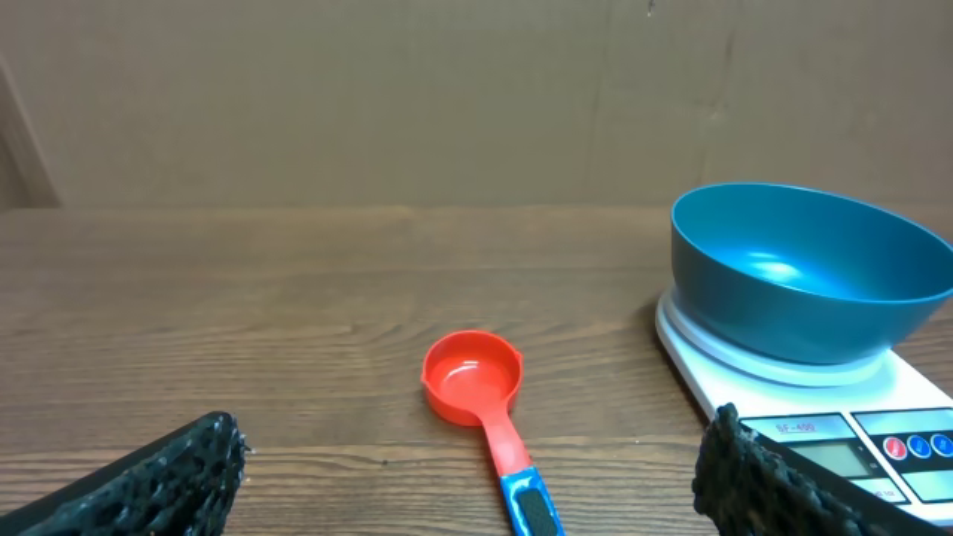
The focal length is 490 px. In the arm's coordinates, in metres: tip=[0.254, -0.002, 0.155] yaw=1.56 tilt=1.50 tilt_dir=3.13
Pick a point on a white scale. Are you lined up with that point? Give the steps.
White scale: pixel (858, 414)
Spot straight below the gripper: below the picture
Gap right in the picture ~ 0.233 m
Gap up in the picture ~ 0.141 m
Picture right, in the arm's axes = (cos(yaw), sin(yaw)) = (cos(1.56), sin(1.56)) = (0.011, 1.000)
Picture up, in the arm's axes = (-sin(yaw), cos(yaw)) = (-1.000, 0.011)
Move = gap right * picture right + gap up * picture up = 0.233 * (0.011, 1.000) + 0.141 * (-1.000, 0.011) = (-0.138, 0.235) m
Goal = tip + move = (0.254, -0.002) + (-0.138, 0.235) = (0.116, 0.233) m
Length of the move = sqrt((-0.138)**2 + 0.235**2) = 0.273 m
Lined up (within 0.02 m)? 0.273 >= 0.02, so no
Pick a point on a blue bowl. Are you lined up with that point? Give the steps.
Blue bowl: pixel (815, 276)
Spot straight below the gripper: below the picture
Gap right in the picture ~ 0.268 m
Gap up in the picture ~ 0.258 m
Picture right, in the arm's axes = (cos(yaw), sin(yaw)) = (cos(1.56), sin(1.56)) = (0.011, 1.000)
Picture up, in the arm's axes = (-sin(yaw), cos(yaw)) = (-1.000, 0.011)
Move = gap right * picture right + gap up * picture up = 0.268 * (0.011, 1.000) + 0.258 * (-1.000, 0.011) = (-0.255, 0.271) m
Goal = tip + move = (0.254, -0.002) + (-0.255, 0.271) = (-0.001, 0.269) m
Length of the move = sqrt((-0.255)**2 + 0.271**2) = 0.372 m
Lined up (within 0.02 m)? 0.372 >= 0.02, so no
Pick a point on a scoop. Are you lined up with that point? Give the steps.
Scoop: pixel (471, 377)
Spot straight below the gripper: below the picture
Gap right in the picture ~ 0.000 m
Gap up in the picture ~ 0.182 m
Picture right, in the arm's axes = (cos(yaw), sin(yaw)) = (cos(1.56), sin(1.56)) = (0.011, 1.000)
Picture up, in the arm's axes = (-sin(yaw), cos(yaw)) = (-1.000, 0.011)
Move = gap right * picture right + gap up * picture up = 0.000 * (0.011, 1.000) + 0.182 * (-1.000, 0.011) = (-0.182, 0.002) m
Goal = tip + move = (0.254, -0.002) + (-0.182, 0.002) = (0.072, 0.000) m
Length of the move = sqrt((-0.182)**2 + 0.002**2) = 0.182 m
Lined up (within 0.02 m)? 0.182 >= 0.02, so no
